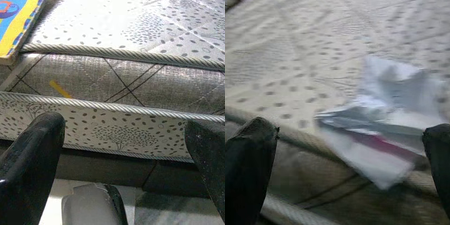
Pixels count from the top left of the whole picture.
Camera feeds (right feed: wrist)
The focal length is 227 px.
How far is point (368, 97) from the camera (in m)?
0.182
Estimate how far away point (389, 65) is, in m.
0.150
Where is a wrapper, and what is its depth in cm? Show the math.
Location: (386, 119)
Edge pixels: (349, 165), (423, 71)
Size in the image = √((423 − 349)² + (165 − 71)²) = 120 px
Real size ≈ 7.2 cm
Depth = focal length × real size ÷ size in the image = 227 × 7.2 ÷ 120 = 13.6 cm
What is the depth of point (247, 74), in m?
0.246
